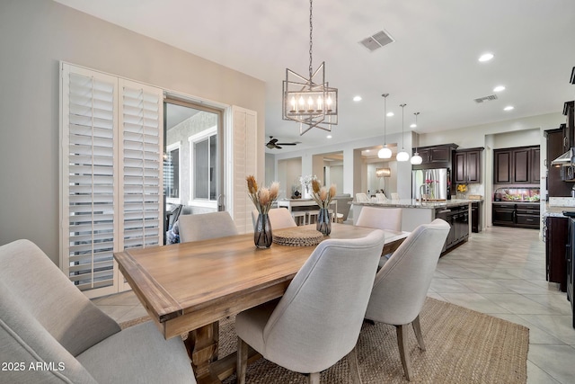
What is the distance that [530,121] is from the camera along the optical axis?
230 inches

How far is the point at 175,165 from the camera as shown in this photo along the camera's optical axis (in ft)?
11.4

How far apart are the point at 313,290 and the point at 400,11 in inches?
107

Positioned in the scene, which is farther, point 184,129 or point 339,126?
point 339,126

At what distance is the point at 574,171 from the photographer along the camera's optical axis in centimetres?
379

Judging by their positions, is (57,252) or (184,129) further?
(184,129)

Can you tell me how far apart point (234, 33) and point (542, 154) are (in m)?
7.23

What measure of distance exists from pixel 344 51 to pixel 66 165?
127 inches

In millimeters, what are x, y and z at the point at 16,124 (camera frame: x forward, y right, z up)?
(2113, -2297, 571)

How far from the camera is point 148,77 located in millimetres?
2809

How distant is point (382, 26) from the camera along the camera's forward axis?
2598 millimetres

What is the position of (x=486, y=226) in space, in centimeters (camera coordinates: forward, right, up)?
(712, 568, -97)

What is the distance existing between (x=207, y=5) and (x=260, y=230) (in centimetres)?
217

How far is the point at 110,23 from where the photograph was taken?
255cm

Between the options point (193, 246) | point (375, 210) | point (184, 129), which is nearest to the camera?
point (193, 246)

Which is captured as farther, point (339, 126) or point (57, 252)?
point (339, 126)

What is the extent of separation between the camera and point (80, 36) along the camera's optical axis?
2406 mm

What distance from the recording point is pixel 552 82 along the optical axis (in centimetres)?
395

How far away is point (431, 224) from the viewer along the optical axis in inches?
53.9

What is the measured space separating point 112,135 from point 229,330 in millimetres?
2215

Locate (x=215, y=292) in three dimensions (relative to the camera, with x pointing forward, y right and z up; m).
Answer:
(0.94, -0.27, -0.38)

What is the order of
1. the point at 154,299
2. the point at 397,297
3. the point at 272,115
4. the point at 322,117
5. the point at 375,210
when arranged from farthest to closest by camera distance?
1. the point at 272,115
2. the point at 375,210
3. the point at 322,117
4. the point at 397,297
5. the point at 154,299

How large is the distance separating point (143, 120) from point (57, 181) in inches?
38.7
